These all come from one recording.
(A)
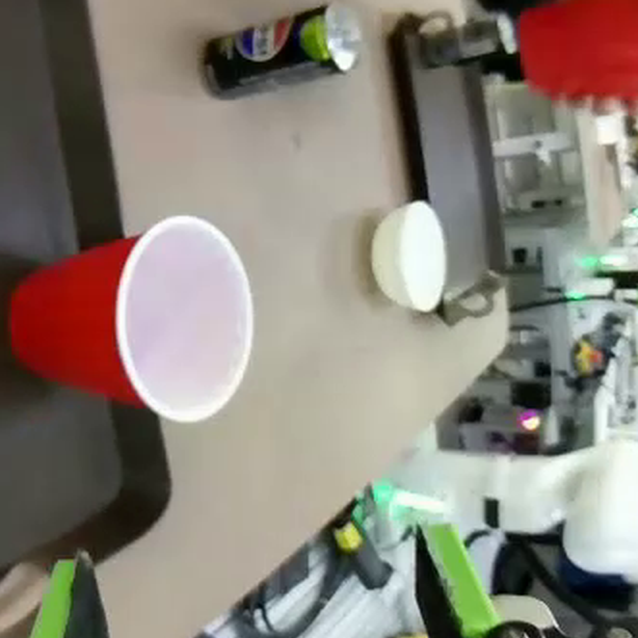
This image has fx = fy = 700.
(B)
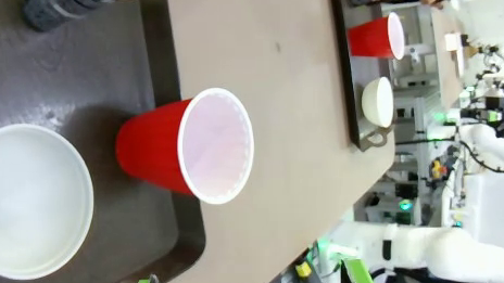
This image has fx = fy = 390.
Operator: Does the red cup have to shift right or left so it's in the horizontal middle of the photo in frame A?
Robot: right
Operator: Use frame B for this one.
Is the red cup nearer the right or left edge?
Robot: right
